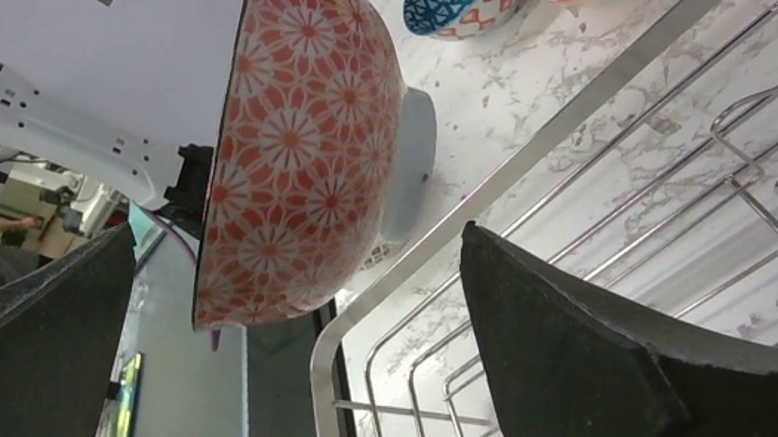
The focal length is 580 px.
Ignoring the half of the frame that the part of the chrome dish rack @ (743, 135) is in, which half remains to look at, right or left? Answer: left
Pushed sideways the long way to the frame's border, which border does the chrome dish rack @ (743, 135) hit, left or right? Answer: left
